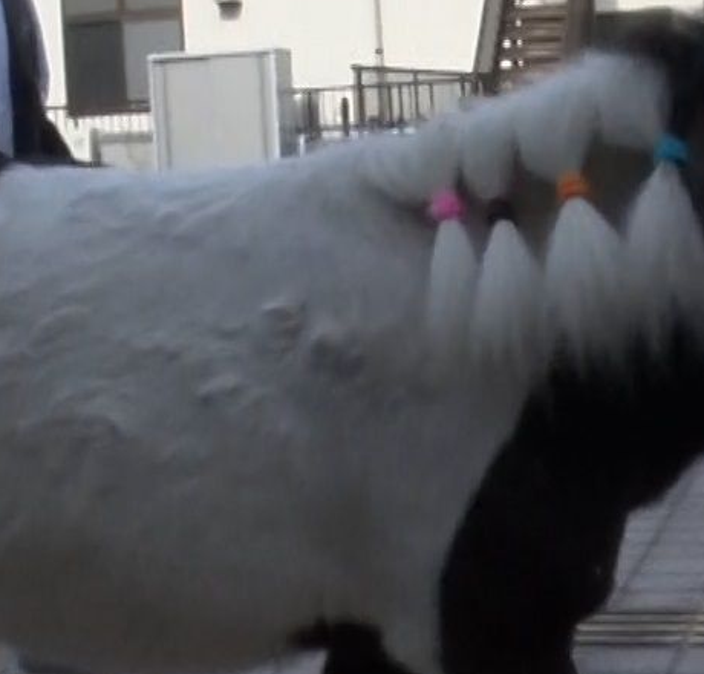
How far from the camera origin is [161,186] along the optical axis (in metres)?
3.24

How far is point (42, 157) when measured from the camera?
13.5 feet

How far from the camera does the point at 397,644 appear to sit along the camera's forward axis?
9.89 ft

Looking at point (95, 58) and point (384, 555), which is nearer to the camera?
point (384, 555)

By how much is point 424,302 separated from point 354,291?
0.10 metres

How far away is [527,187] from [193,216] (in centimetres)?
50

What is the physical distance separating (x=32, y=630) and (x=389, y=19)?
1986cm

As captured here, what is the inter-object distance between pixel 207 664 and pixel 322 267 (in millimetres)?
610

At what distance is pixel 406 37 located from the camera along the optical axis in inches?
891

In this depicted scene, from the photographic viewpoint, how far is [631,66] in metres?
2.91

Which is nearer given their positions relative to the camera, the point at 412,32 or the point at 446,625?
the point at 446,625

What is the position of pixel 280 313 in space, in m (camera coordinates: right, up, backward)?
(-0.10, 0.03, -3.00)

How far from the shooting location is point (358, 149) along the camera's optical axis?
3094 millimetres

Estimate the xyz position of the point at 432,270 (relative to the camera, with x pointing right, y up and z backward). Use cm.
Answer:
(11, 9, -289)

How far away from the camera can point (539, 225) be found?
9.68ft

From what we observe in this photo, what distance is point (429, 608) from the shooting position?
2.94m

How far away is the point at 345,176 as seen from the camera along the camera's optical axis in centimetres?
307

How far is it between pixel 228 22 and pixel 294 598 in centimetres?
2065

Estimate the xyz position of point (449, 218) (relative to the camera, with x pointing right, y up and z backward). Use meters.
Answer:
(0.13, 0.16, -2.92)

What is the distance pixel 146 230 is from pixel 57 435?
0.32 m

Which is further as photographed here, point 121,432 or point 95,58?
point 95,58
